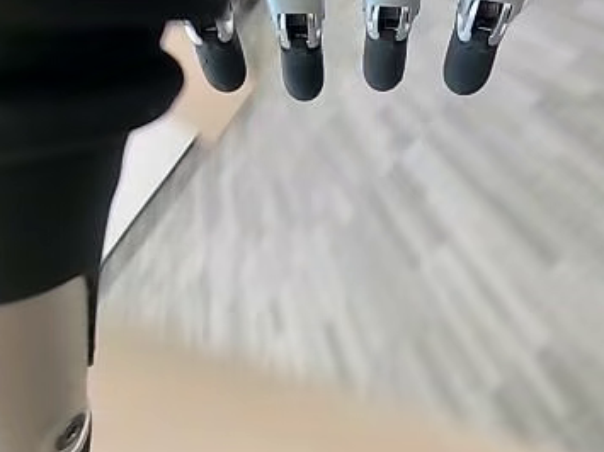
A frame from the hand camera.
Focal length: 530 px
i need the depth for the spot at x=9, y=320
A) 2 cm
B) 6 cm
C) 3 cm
B
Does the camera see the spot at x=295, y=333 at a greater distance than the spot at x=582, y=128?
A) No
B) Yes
B
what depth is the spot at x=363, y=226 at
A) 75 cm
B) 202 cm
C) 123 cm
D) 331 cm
C
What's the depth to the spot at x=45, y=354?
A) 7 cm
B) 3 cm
A
